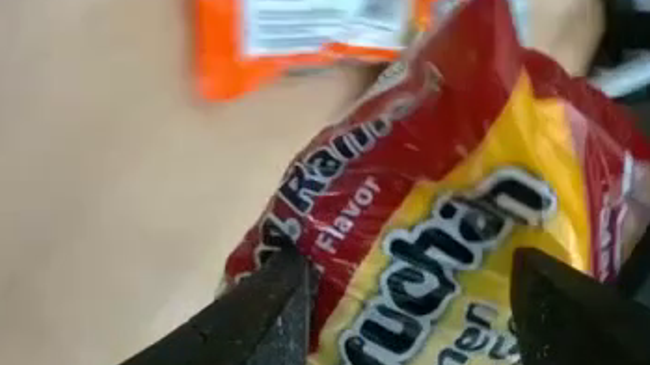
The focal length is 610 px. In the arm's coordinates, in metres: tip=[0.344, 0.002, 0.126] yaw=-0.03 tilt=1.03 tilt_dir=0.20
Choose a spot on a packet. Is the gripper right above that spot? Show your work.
Packet: at (483, 161)
Going straight down, the gripper lands at: (409, 269)
Error right in the picture ~ 0.008 m
Error up in the picture ~ 0.019 m
Picture right, in the arm's axes = (cos(yaw), sin(yaw)) = (cos(-0.03), sin(-0.03)) = (1.000, -0.030)
Picture up, in the arm's axes = (-sin(yaw), cos(yaw)) = (0.030, 1.000)
Move = error right * picture right + error up * picture up = 0.008 * (1.000, -0.030) + 0.019 * (0.030, 1.000) = (0.009, 0.019) m
Goal = tip + move = (0.344, 0.002) + (0.009, 0.019) = (0.353, 0.021) m
Distance to move = sqrt(0.009**2 + 0.019**2) = 0.021 m
Lined up (within 0.02 m)? 0.021 >= 0.02, so no
